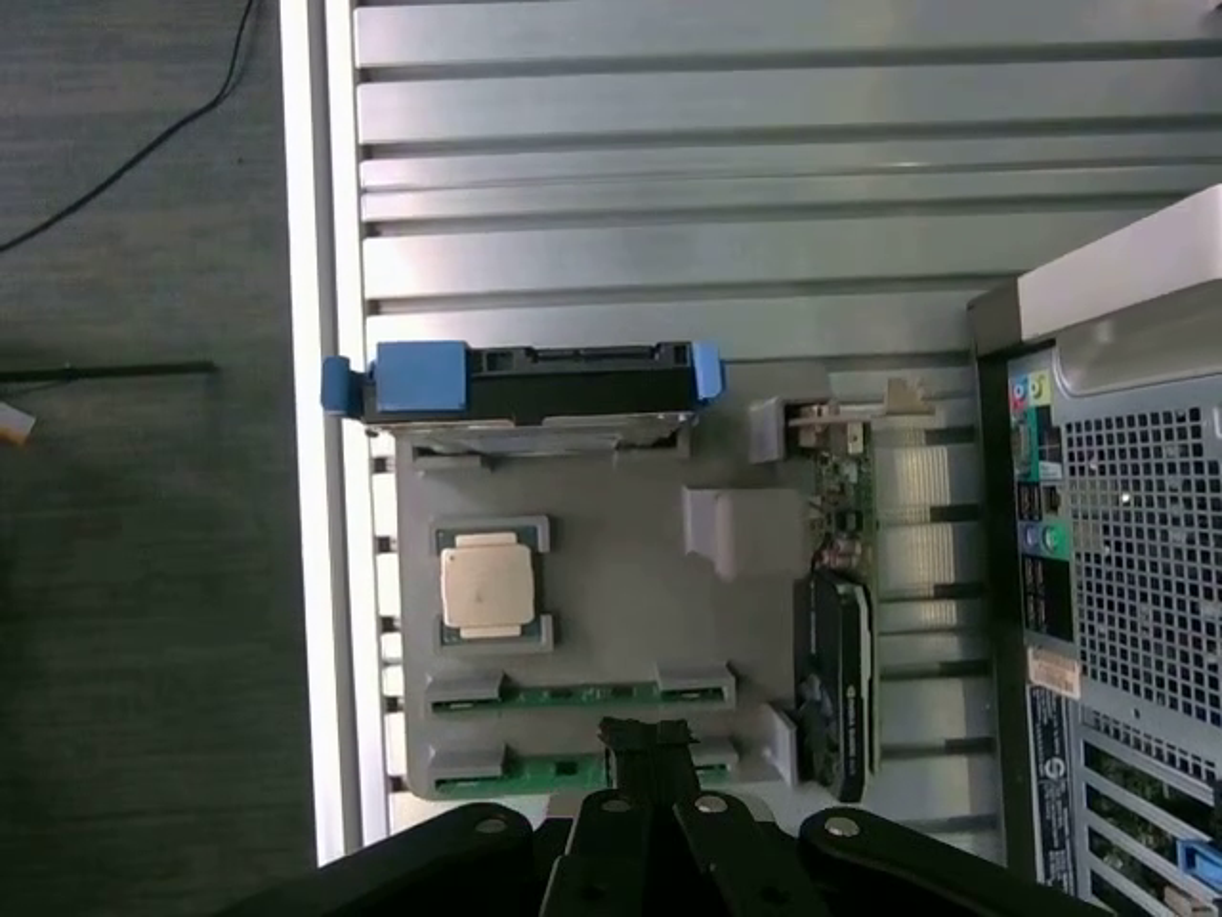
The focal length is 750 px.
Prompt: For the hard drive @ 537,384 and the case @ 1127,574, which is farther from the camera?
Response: case

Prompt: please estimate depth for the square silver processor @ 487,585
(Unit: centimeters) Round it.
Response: 36

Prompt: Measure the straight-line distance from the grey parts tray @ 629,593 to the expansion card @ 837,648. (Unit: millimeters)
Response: 106

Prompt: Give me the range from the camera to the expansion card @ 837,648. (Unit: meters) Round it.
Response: 0.30

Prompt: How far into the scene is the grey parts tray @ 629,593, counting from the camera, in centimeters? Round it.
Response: 37

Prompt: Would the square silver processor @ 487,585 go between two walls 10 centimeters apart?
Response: Yep.

